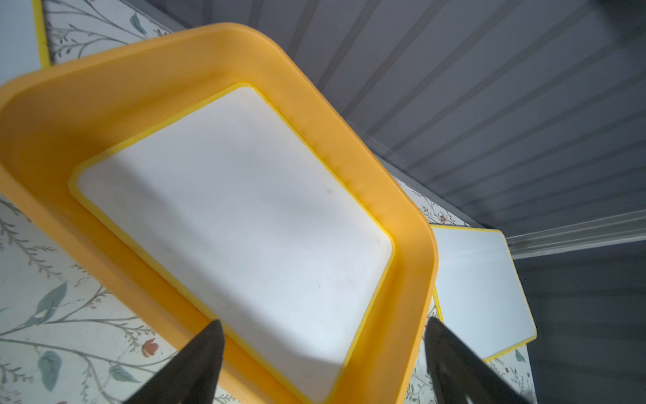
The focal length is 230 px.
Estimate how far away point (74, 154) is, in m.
0.18
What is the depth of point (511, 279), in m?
0.49
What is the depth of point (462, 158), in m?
0.40
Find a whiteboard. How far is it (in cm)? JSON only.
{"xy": [220, 192], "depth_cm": 23.3}
